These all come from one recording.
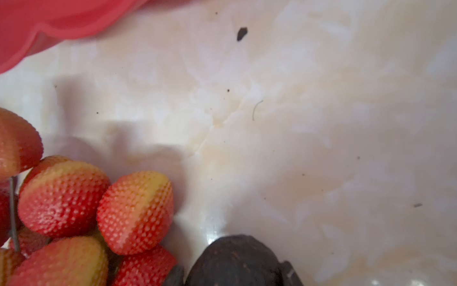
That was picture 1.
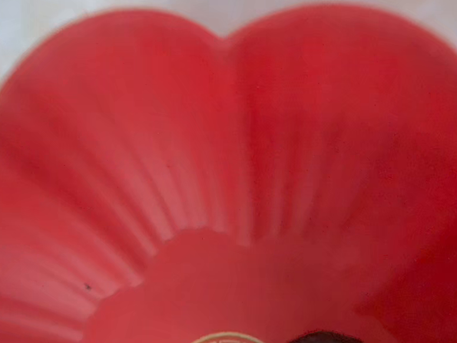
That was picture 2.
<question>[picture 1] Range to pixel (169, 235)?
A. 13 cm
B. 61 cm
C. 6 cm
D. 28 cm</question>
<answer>A. 13 cm</answer>
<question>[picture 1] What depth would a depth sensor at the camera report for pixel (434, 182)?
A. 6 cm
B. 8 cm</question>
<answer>B. 8 cm</answer>
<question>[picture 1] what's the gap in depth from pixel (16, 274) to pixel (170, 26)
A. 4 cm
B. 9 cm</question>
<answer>A. 4 cm</answer>
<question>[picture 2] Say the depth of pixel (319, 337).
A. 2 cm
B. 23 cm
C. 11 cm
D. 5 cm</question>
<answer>C. 11 cm</answer>
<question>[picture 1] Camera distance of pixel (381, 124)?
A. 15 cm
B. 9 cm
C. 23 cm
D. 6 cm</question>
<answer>B. 9 cm</answer>
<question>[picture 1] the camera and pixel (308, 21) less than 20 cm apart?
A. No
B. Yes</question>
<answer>B. Yes</answer>
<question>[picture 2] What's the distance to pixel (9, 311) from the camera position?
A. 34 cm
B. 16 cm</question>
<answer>B. 16 cm</answer>
